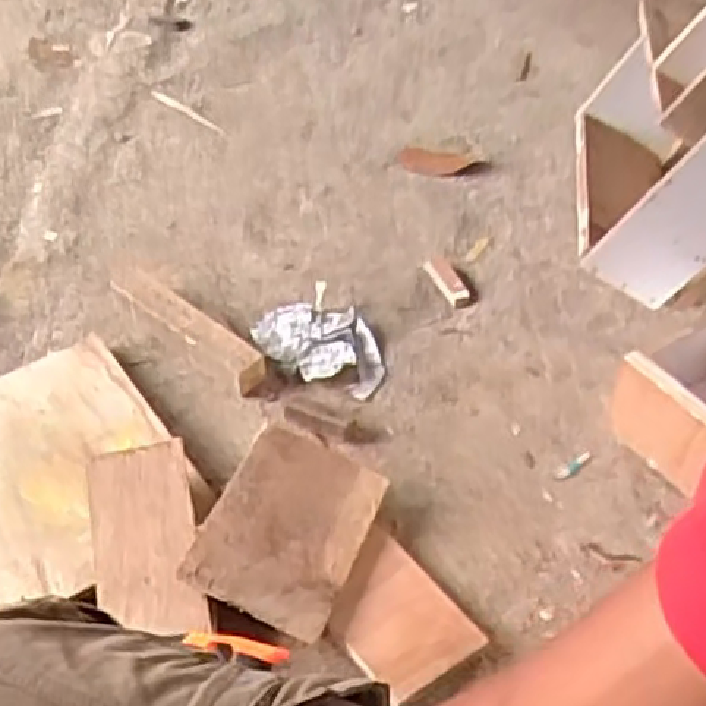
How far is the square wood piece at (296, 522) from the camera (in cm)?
95.6
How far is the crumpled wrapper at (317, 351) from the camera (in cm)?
116.9
